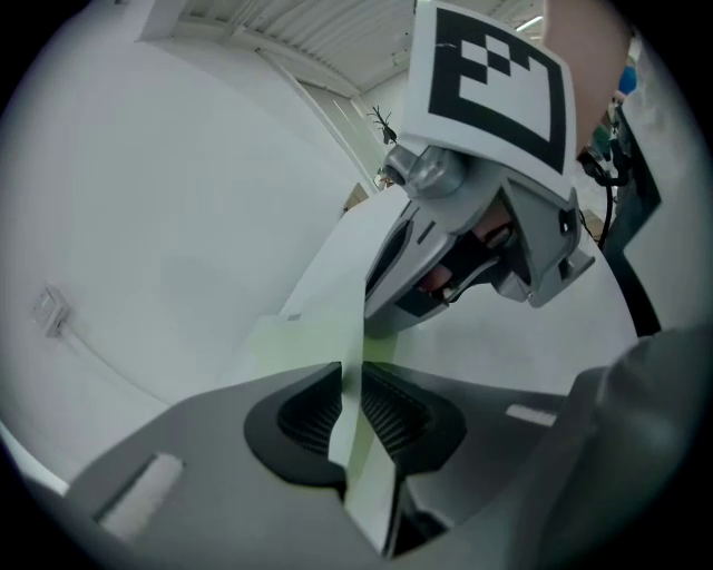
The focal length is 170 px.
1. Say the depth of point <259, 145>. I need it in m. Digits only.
0.573
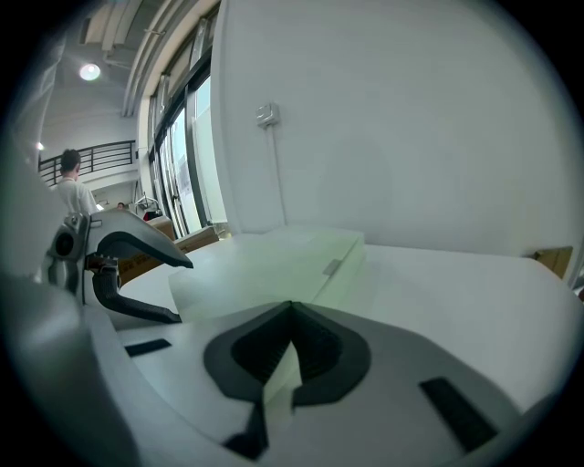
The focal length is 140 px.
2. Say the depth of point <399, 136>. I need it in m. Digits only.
0.287
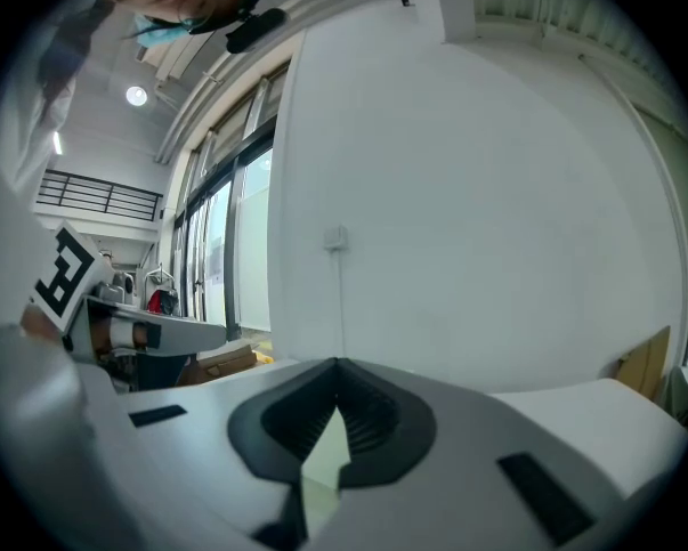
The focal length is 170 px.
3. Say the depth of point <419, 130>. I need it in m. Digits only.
0.512
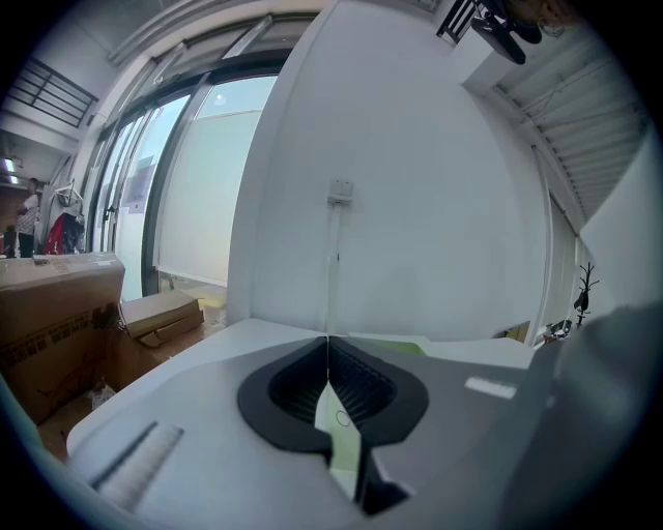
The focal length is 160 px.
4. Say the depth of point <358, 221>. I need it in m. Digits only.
0.544
